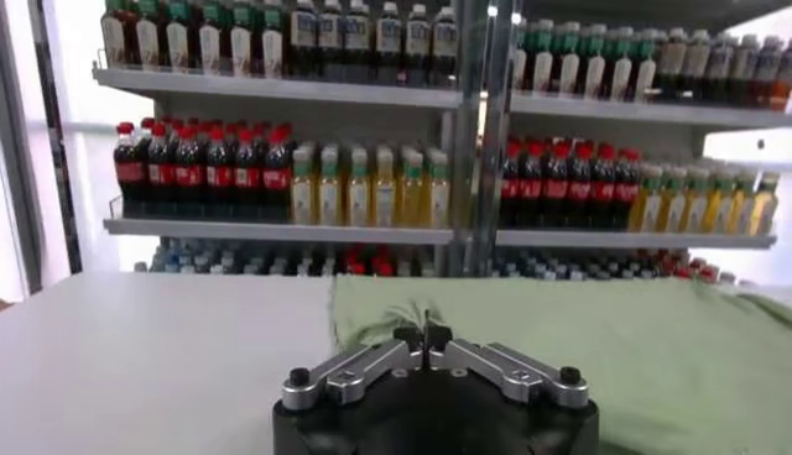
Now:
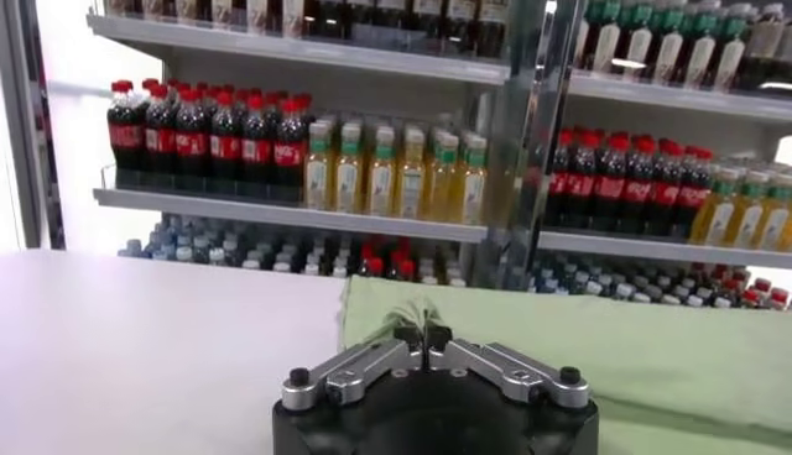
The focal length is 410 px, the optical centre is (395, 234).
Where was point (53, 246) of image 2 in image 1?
[72, 273]
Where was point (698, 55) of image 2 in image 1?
[619, 73]
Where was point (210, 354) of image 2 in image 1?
[244, 331]
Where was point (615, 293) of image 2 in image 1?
[570, 279]
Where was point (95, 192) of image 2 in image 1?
[105, 222]
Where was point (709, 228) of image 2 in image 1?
[643, 218]
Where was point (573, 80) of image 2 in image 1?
[516, 100]
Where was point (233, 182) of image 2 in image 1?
[228, 206]
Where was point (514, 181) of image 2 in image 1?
[471, 188]
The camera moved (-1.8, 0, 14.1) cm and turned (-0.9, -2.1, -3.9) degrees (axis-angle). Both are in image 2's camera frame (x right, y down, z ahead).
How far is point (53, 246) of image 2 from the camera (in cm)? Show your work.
In image 1: (72, 273)
Lens distortion: small
With the camera's turn undone = (72, 273) rotated by (0.9, 2.1, 3.9) degrees = (94, 245)
Shift in x = 94 − 53 = 41 px
Pixels from centre = 94 − 395 = -301 px
Depth = (focal length × move right − pixels from centre × move ahead) / shift = (410 × (-1.8) − (-301) × 14.1) / 41 = (-738 − (-4244.1)) / 41 = 3506.1 / 41 = 85.5 cm
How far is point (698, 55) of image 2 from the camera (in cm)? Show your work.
In image 1: (619, 73)
Lens distortion: small
With the camera's turn undone = (619, 73) rotated by (0.9, 2.1, 3.9) degrees = (651, 79)
Shift in x = 651 − 698 = -47 px
Pixels from centre = 651 − 395 = 256 px
Depth = (focal length × move right − pixels from centre × move ahead) / shift = (410 × (-1.8) − 256 × 14.1) / (-47) = (-738 − 3609.6) / (-47) = -4347.6 / (-47) = 92.5 cm
